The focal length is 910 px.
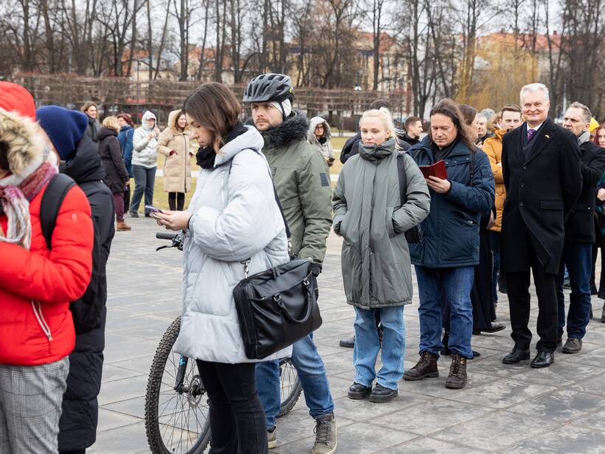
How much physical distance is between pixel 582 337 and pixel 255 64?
61.0 m

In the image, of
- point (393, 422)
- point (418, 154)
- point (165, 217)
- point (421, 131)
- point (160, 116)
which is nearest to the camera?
point (165, 217)

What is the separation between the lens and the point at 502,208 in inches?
288

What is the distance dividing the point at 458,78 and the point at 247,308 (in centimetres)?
6014

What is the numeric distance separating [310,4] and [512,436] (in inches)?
2413

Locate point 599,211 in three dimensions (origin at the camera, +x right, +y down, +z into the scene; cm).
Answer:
(282, -14, 854)

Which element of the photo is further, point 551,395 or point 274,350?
point 551,395

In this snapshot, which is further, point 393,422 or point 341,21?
point 341,21

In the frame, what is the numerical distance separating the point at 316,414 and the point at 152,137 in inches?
454

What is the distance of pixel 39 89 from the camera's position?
52566 millimetres

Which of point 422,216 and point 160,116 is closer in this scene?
point 422,216

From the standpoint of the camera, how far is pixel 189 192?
53.3 feet

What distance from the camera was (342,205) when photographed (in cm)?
584

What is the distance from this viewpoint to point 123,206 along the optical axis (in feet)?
47.8

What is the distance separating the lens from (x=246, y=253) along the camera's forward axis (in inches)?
138

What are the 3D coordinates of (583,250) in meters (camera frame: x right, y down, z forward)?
(2.27, 0.19, 7.28)

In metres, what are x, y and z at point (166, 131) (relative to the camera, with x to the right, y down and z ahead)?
(-2.14, -1.50, 14.27)

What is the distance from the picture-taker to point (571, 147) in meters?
6.52

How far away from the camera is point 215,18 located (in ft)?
203

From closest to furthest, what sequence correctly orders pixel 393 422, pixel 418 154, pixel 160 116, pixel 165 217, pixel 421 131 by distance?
pixel 165 217 < pixel 393 422 < pixel 418 154 < pixel 421 131 < pixel 160 116

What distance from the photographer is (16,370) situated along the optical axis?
9.46 feet

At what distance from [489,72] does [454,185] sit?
177 feet

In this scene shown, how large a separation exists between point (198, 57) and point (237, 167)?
2629 inches
